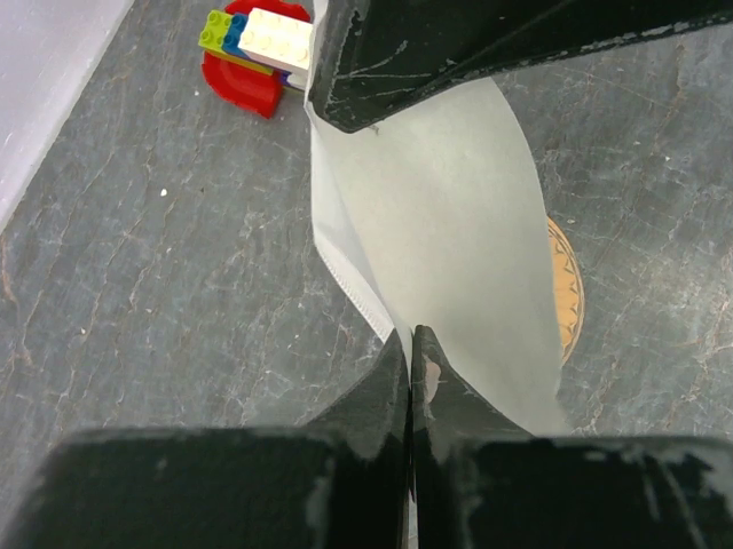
Estimate the true distance between the spot at pixel (401, 395) and the spot at pixel (1, 180). In cm, please.
Answer: 60.7
Tell me if the spot at pixel (95, 136) is beyond 70 cm from the camera. Answer yes or no.
Answer: no
depth of the spot at pixel (687, 37)
In cm, please.
Answer: 33.4
What's the range from the camera to the spot at pixel (401, 395) (cm)?
Answer: 9.4
What depth would a depth sensor at the camera report for the spot at pixel (10, 357) (cm)?
Answer: 53.9
Next, the distance between the spot at pixel (297, 217) and the spot at pixel (10, 357). In cm, please.
Answer: 34.4
What's the distance to the spot at pixel (645, 165) from the camera position (cm)?
Answer: 33.8
Let me know how far beyond the spot at pixel (297, 217) the spot at pixel (1, 180) sits along the viewing direction. In cm, please.
Answer: 11.7
